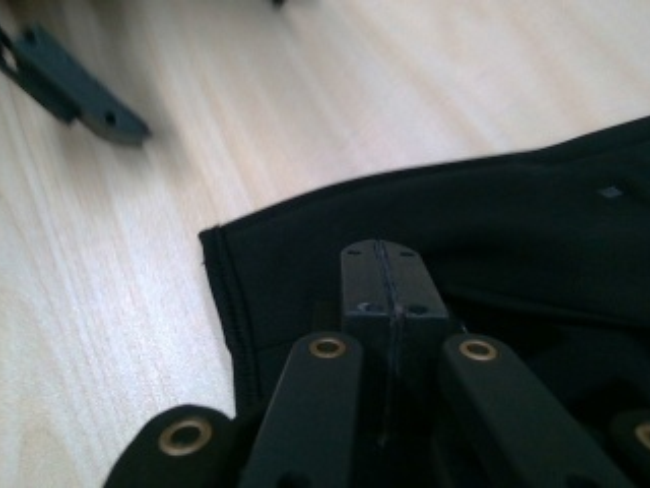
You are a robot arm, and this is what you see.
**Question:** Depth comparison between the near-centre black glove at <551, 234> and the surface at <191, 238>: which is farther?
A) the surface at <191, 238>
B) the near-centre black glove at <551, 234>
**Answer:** A

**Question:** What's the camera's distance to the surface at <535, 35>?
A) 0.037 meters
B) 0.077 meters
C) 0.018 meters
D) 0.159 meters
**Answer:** D

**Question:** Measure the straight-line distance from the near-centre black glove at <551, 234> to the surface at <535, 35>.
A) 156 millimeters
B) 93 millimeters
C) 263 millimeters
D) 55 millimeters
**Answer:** B

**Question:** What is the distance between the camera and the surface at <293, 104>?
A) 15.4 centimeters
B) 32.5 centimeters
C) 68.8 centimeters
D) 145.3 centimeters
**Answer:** A

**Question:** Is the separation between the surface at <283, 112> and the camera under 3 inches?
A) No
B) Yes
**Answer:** A

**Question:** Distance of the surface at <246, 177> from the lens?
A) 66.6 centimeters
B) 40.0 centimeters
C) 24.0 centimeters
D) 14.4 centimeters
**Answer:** D

